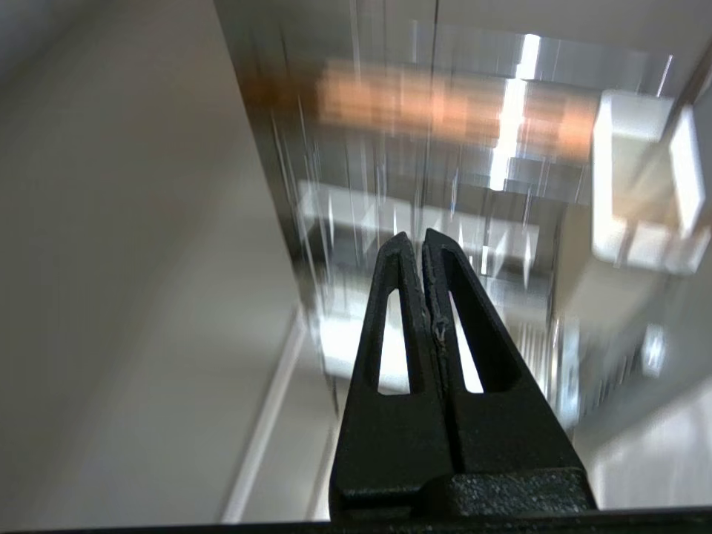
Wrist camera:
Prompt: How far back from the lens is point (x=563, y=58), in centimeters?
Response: about 59.7 cm

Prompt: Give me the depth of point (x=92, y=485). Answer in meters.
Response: about 0.222 m

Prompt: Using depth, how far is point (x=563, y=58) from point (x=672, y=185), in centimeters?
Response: about 28.7 cm

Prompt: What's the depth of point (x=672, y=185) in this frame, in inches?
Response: about 15.2 in

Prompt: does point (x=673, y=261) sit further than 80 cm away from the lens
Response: no

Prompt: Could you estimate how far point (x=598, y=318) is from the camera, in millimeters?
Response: about 457 mm

